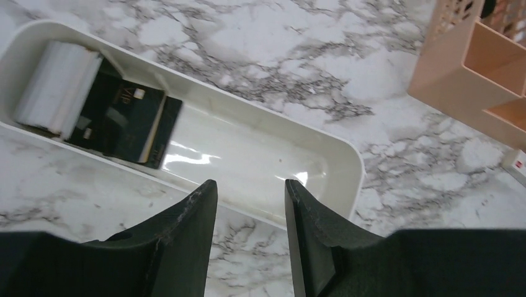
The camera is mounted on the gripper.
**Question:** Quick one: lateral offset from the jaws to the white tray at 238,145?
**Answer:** Left by 2.4cm

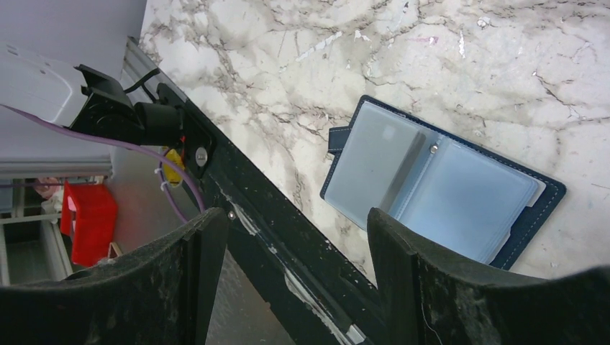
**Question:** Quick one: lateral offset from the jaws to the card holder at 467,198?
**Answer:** Right by 11.2cm

